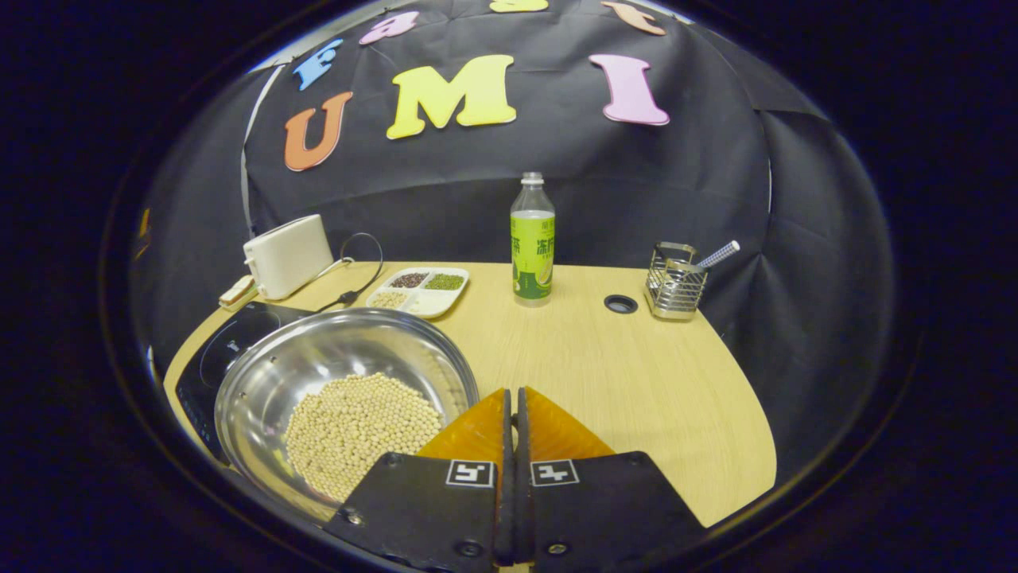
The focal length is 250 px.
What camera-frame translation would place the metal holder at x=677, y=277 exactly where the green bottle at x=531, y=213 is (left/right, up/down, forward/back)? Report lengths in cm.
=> 20.5 centimetres left, 9.1 centimetres up, 1.3 centimetres forward.
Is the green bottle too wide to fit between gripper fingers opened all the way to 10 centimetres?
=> Nope.
